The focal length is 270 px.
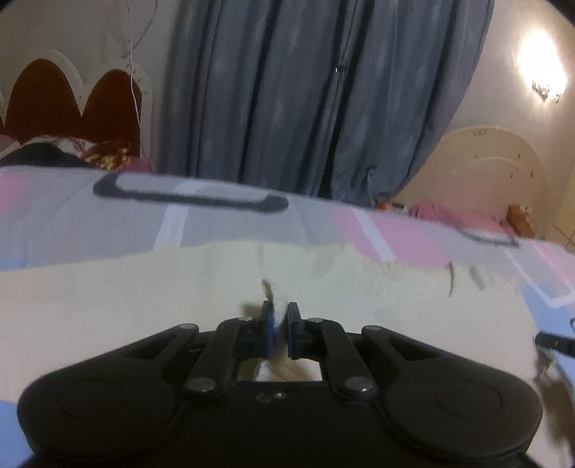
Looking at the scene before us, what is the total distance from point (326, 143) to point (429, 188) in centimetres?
66.5

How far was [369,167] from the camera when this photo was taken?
1152 mm

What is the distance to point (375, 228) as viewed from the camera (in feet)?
1.131

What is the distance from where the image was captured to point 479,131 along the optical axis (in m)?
1.143

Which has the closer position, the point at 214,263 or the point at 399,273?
the point at 214,263

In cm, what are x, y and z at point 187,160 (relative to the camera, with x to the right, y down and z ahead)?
(-41.9, -38.2, 110.2)

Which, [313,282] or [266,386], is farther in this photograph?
[313,282]

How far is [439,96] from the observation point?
0.959 m

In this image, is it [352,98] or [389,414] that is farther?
[352,98]

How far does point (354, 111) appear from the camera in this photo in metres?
1.036

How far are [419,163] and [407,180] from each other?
4.14 inches

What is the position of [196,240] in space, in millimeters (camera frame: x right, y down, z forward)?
(-79, -5, 243)

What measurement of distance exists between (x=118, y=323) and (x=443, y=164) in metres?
1.561

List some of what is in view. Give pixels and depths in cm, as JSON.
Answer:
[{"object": "patterned bedsheet", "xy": [90, 222], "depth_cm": 22.6}, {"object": "cream small garment", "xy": [144, 298], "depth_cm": 17.5}]

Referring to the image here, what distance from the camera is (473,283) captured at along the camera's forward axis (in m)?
0.279

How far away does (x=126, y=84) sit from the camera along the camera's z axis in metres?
0.886

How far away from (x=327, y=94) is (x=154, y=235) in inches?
42.26

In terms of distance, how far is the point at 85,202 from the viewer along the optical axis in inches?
9.84
